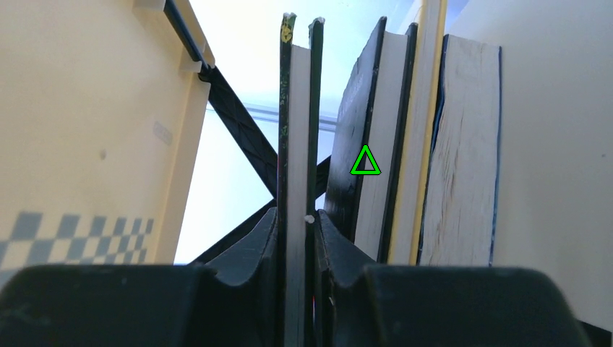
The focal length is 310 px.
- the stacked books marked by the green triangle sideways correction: Right 0.03 m
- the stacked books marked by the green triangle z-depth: 0.14 m
